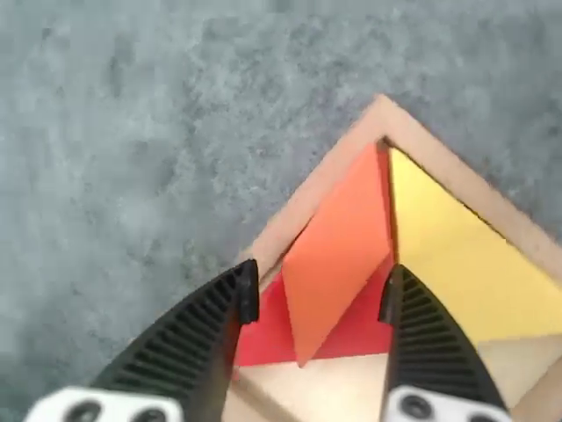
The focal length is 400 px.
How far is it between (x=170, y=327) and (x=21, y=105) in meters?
0.103

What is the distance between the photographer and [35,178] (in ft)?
0.478

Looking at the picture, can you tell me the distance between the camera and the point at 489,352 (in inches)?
5.66

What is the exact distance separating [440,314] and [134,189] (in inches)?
4.24

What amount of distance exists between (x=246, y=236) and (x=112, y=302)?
0.057 meters

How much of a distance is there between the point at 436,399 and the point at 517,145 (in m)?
0.101

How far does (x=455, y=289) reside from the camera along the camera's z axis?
5.34 inches

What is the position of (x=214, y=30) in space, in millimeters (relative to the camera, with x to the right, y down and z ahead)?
(-21, -61, 138)

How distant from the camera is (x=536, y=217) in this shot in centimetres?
14.1

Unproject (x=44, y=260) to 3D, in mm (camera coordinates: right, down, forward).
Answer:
(-87, 20, 150)

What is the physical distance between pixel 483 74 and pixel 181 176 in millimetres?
110

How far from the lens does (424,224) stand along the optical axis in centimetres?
13.4

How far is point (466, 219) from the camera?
0.434ft

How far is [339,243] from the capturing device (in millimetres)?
132

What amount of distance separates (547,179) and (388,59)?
7.0 cm

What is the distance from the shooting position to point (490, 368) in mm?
144

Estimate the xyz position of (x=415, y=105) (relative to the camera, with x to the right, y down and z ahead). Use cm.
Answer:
(4.8, -3.5, 13.8)

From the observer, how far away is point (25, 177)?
0.478ft
